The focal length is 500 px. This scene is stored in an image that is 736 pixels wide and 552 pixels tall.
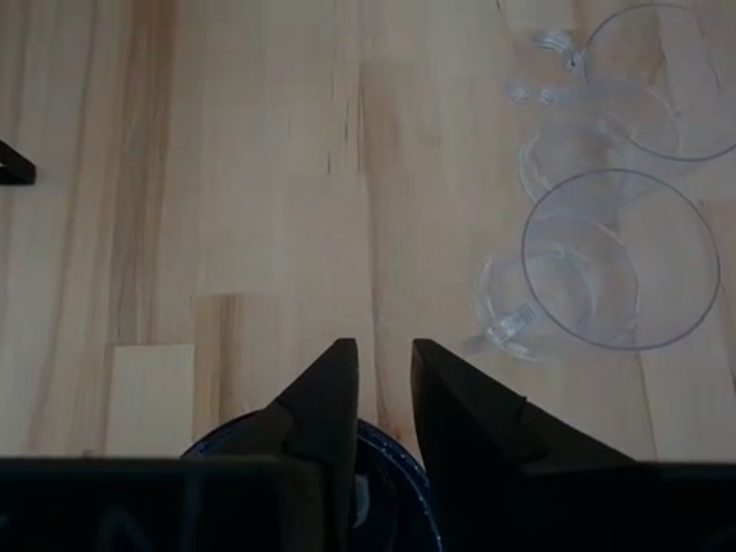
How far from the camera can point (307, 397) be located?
0.246 feet

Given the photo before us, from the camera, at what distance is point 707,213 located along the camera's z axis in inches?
11.18

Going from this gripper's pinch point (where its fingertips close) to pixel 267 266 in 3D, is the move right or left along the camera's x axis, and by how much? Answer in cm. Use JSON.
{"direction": "left", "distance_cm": 5.9}

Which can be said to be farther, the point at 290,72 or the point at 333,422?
the point at 290,72

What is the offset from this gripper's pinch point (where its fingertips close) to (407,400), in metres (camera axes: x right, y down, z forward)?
(0.014, 0.043, 0.141)

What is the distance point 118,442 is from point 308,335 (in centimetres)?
10.7

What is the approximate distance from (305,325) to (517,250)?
121mm

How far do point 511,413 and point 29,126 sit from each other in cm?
31.1

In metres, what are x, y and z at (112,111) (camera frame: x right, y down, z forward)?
(-0.146, -0.094, 0.278)

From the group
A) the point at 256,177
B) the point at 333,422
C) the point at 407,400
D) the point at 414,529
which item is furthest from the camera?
the point at 256,177

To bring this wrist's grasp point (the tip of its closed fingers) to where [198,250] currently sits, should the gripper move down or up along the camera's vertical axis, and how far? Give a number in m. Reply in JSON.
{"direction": "up", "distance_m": 0.034}

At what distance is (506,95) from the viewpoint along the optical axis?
0.967ft

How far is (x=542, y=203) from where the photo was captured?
0.28m

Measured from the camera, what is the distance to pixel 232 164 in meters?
0.28

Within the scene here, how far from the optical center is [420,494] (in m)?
0.23

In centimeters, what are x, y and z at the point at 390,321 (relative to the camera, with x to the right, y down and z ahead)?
(1.1, 2.4, 26.0)

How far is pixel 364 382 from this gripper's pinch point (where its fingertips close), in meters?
0.15

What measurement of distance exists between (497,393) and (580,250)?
0.22 m

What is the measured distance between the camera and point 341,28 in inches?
11.79

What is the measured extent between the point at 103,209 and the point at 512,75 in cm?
24.7

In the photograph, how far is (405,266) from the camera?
0.27m

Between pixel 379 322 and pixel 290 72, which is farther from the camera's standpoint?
pixel 290 72

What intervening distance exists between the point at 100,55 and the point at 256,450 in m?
0.31

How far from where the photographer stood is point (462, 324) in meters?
0.26

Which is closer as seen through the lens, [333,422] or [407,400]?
[333,422]

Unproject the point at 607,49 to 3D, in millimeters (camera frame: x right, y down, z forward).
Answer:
(145, -137, 306)

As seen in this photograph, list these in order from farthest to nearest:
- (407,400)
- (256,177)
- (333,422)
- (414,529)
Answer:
(256,177) → (407,400) → (414,529) → (333,422)
